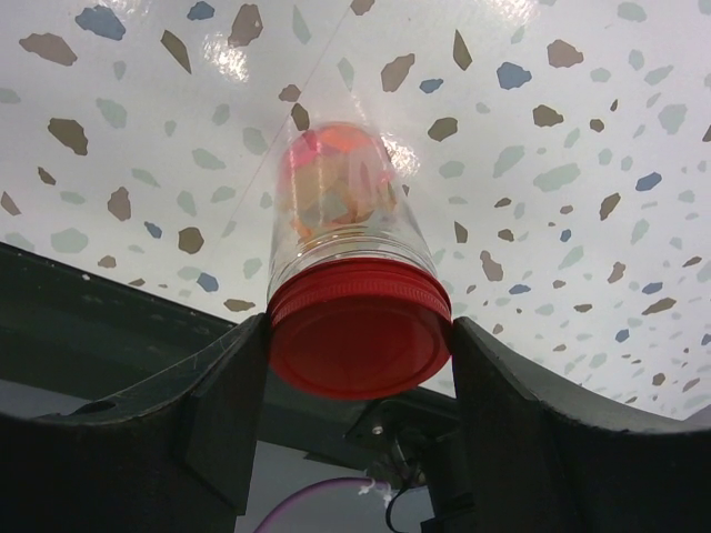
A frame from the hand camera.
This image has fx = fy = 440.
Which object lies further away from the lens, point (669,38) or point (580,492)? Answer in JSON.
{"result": "point (669,38)"}
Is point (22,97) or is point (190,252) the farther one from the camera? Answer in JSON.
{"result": "point (190,252)"}
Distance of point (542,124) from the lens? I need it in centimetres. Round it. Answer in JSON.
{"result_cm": 24}
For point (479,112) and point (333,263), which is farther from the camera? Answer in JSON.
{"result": "point (479,112)"}
